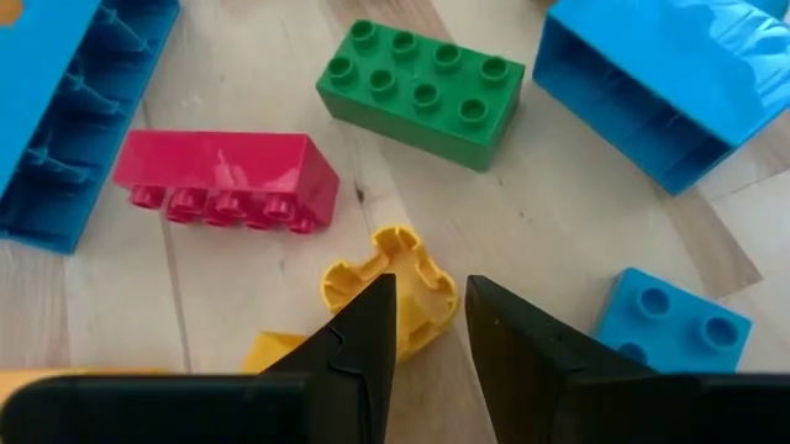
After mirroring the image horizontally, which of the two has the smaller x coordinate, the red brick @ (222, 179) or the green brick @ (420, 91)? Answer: The green brick
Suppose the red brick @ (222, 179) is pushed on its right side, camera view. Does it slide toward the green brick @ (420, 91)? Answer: No
